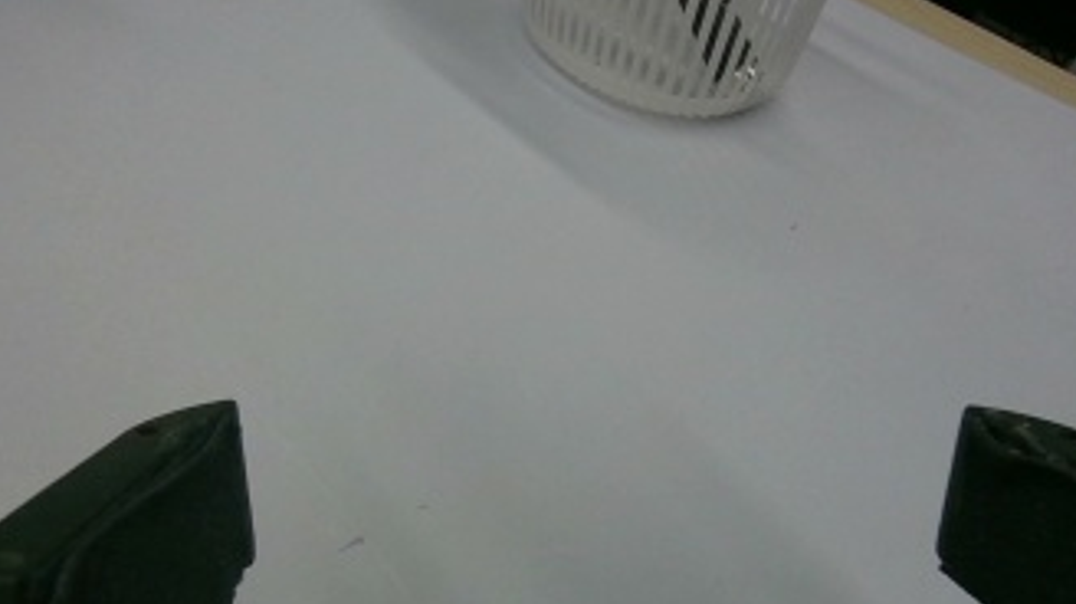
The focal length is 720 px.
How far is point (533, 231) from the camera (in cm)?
24.5
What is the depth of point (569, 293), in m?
0.23
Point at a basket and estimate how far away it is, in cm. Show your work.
Location: (687, 50)
Endpoints: (546, 54), (798, 54)
Size in the image = 798 - 546 = 252 px
True size: about 10.2 cm
Distance from the camera = focal length * true size / size in the image = 720 * 10.2 / 252 = 29.1 cm
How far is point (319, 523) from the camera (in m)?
0.17
